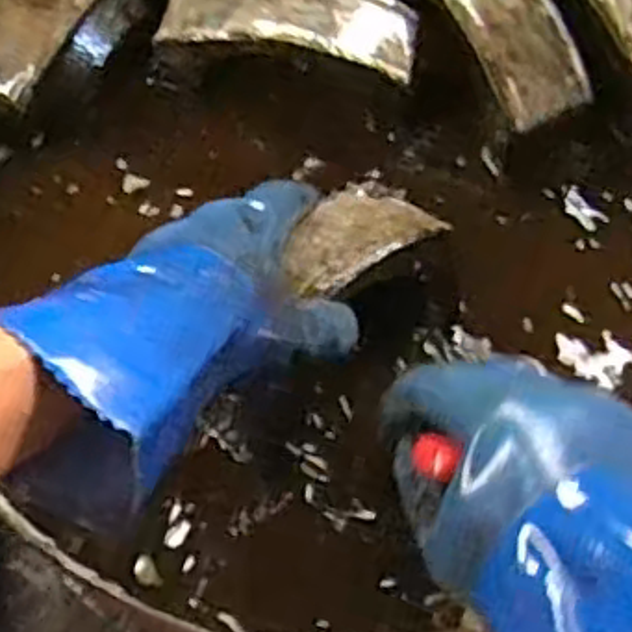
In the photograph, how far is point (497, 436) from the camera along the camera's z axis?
36.5cm

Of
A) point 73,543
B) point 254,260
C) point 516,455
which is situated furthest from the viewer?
point 73,543

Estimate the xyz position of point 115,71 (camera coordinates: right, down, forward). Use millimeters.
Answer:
(-134, -164, 688)

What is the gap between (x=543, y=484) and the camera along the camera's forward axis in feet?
1.14

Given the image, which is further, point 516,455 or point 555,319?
point 555,319

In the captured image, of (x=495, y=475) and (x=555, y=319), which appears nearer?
(x=495, y=475)

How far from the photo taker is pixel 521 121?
0.62 metres

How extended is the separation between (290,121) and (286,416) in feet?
0.67

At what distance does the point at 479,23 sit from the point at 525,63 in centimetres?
3.8

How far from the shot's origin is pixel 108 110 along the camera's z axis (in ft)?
2.24

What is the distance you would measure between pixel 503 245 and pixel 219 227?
22.8 centimetres

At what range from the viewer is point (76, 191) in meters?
0.66

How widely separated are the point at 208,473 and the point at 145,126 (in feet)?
0.79

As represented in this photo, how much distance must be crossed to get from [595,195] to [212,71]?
0.27 metres

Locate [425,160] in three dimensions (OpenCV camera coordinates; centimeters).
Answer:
(7.1, -10.2, 67.4)

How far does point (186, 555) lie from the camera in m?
0.57

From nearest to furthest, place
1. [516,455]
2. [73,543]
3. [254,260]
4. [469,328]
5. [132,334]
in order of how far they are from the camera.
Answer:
[516,455]
[132,334]
[254,260]
[73,543]
[469,328]

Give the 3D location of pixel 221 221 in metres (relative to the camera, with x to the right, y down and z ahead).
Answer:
(-0.046, -0.046, 0.499)

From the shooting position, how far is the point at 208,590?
56.0 centimetres

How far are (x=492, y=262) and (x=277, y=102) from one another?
0.18 metres

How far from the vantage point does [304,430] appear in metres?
0.60

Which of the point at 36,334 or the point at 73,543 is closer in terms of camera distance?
the point at 36,334

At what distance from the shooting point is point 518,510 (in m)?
0.35
